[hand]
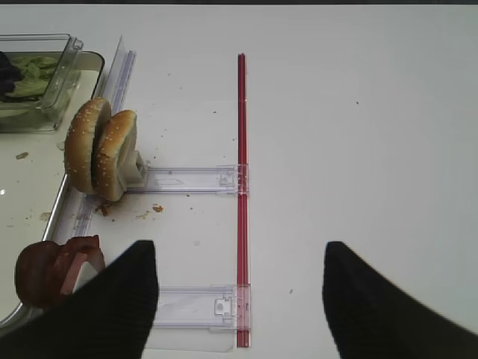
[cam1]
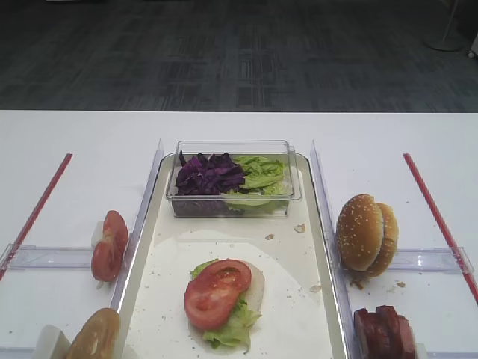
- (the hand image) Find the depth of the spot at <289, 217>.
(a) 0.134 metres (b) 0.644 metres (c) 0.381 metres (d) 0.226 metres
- c
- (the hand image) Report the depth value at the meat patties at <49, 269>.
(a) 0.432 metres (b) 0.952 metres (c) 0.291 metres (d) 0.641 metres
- c
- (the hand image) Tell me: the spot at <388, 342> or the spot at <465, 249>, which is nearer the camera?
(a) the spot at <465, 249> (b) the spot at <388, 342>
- b
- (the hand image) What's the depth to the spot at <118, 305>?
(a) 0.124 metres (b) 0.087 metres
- b
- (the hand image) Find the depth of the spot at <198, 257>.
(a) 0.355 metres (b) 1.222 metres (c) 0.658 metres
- a
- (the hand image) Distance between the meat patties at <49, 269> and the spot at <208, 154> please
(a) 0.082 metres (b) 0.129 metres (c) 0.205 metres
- c
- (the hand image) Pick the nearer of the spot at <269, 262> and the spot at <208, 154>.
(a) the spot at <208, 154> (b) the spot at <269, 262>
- b
